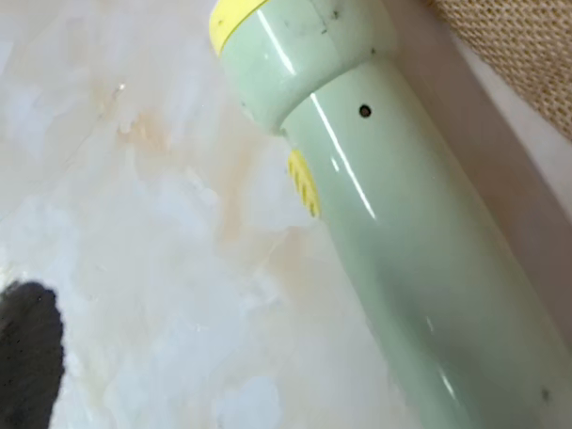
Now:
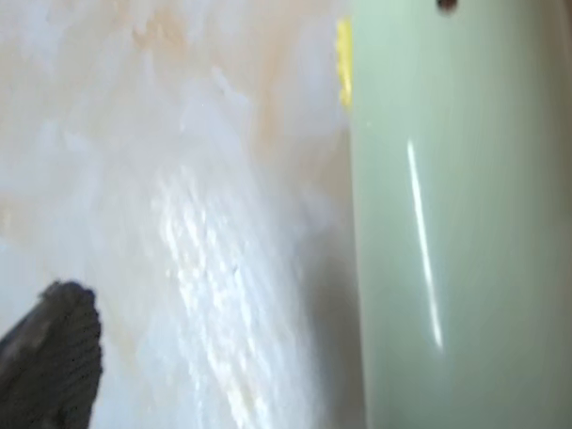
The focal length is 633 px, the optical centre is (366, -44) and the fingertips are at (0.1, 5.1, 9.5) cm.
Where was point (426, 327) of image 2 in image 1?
[379, 358]
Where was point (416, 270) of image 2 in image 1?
[361, 315]
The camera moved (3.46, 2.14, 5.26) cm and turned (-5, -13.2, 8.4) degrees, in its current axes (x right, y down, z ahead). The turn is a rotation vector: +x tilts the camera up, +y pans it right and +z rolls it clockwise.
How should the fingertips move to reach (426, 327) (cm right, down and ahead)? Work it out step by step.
Match in image 1: (379, 358)
Lens distortion: small
Without the rotation = (379, 358) rotated by (5, 13.2, -8.4) degrees = (579, 282)
Parallax in x = 579 - 426 = 153 px
Pixels from centre = 579 - 366 = 213 px
Depth = (focal length × move right - pixels from centre × move ahead) / parallax = (633 × 3.46 - 213 × 5.26) / 153 = (2190.18 - 1120.38) / 153 = 1069.8 / 153 = 7.0 cm
Right of the camera ≈ 0.7 cm
Down from the camera ≈ 3.8 cm
Offset = (right, down, depth) - fingertips = (0.7, 3.8, 7.0) - (0.1, 5.1, 9.5) = (0.6, -1.3, -2.5) cm
Between the fingers? no
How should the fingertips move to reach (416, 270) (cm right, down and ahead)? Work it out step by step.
Match in image 1: (361, 315)
Lens distortion: small
Without the rotation = (361, 315) rotated by (5, 13.2, -8.4) degrees = (554, 242)
Parallax in x = 554 - 416 = 138 px
Pixels from centre = 554 - 366 = 188 px
Depth = (focal length × move right - pixels from centre × move ahead) / parallax = (633 × 3.46 - 188 × 5.26) / 138 = (2190.18 - 988.88) / 138 = 1201.3 / 138 = 8.7 cm
Right of the camera ≈ 0.7 cm
Down from the camera ≈ 4.0 cm
Offset = (right, down, depth) - fingertips = (0.7, 4.0, 8.7) - (0.1, 5.1, 9.5) = (0.6, -1.1, -0.8) cm
Between the fingers? maybe
